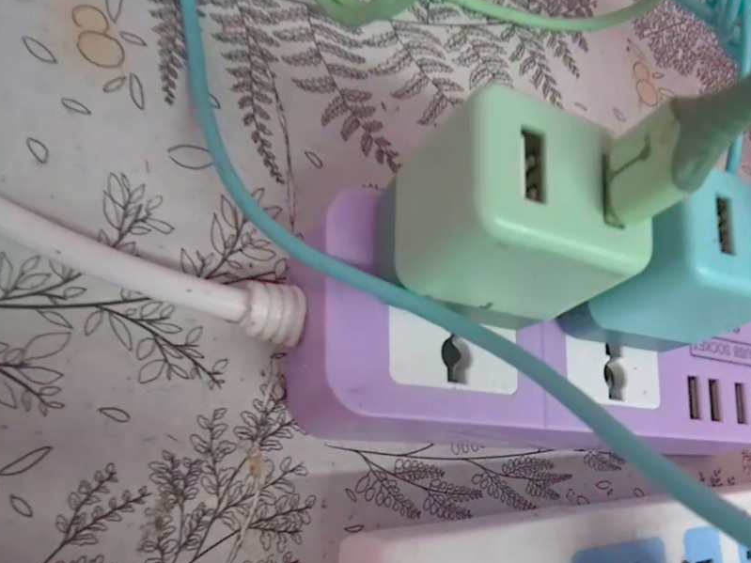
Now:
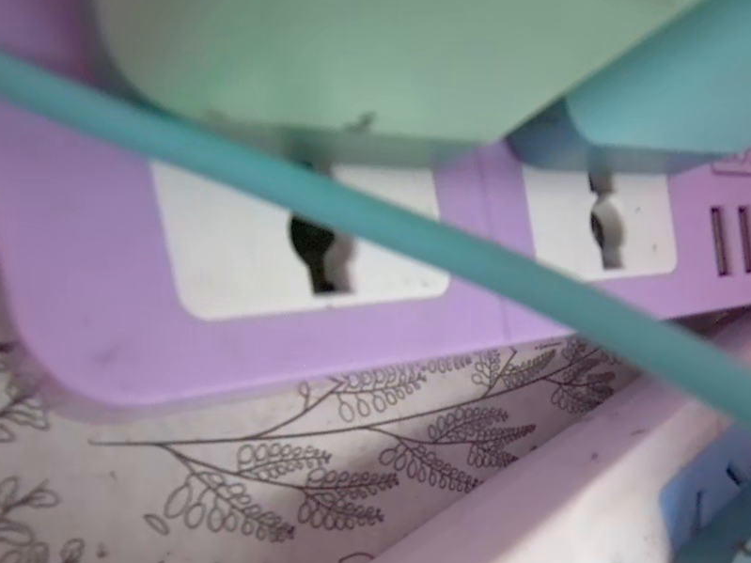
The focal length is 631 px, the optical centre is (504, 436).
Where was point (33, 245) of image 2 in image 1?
[346, 339]
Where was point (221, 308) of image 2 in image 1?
[406, 379]
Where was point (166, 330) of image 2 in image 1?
[391, 380]
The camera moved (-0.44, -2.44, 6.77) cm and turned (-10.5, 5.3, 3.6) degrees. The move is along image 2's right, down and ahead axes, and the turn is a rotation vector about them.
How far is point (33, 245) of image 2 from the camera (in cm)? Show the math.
In image 1: (346, 339)
Lens distortion: small, but non-square pixels can throw off triangulation
Estimated depth ≈ 5.8 cm
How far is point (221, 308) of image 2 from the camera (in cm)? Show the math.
In image 1: (406, 379)
Lens distortion: small, but non-square pixels can throw off triangulation
Estimated depth ≈ 6.8 cm
